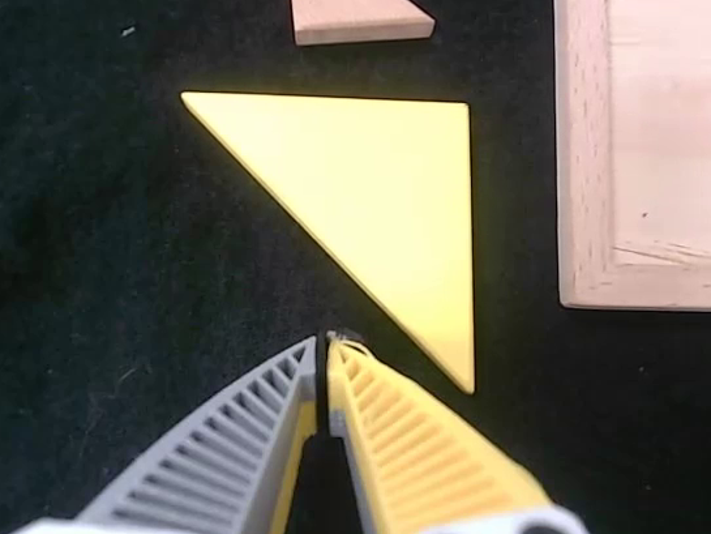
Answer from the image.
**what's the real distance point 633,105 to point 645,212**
It's about 2.6 centimetres.

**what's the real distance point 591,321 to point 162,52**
It's about 12.1 centimetres.

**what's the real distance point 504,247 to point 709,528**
It's about 7.8 centimetres.

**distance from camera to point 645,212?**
About 14.2 centimetres from the camera.

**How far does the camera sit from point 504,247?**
It's 14.2 centimetres away.

